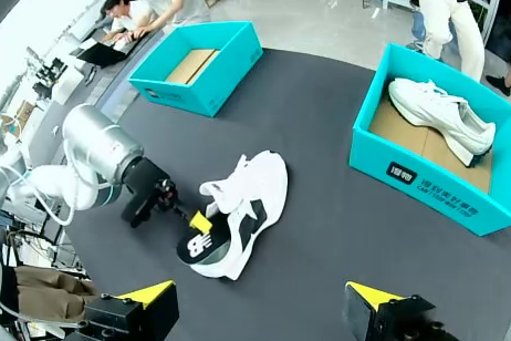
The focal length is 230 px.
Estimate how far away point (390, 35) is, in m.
1.494
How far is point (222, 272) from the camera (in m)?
0.424
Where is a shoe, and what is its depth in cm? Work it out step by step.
Location: (248, 203)
Edges: (193, 268), (274, 153)
Span in pixels = sqrt((274 - 193)^2 + (268 - 153)^2) = 141 px
Physical span: about 28.2 cm
Distance from the camera = focal length * physical span / span in pixels = 230 * 28.2 / 141 = 46.0 cm
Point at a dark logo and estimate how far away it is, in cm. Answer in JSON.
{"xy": [397, 172], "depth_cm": 37.8}
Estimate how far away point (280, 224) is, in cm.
48.6
